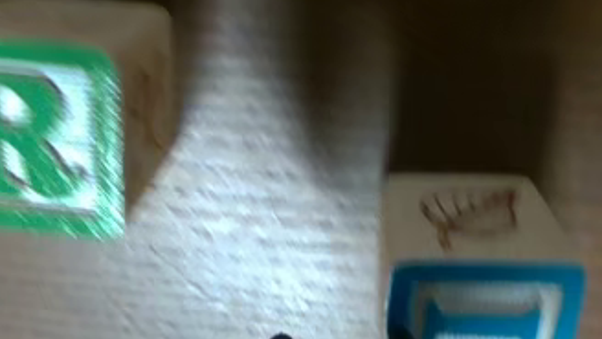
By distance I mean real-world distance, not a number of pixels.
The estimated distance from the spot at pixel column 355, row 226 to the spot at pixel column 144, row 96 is 5.0 centimeters.
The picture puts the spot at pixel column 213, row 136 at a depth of 11.6 centimeters.
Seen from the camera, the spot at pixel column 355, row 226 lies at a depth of 12.1 centimeters.
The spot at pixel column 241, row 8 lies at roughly 10.5 centimeters from the camera.
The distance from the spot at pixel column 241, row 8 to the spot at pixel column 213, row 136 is 2.5 centimeters.
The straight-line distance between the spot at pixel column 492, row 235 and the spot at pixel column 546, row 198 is 2.8 centimeters.
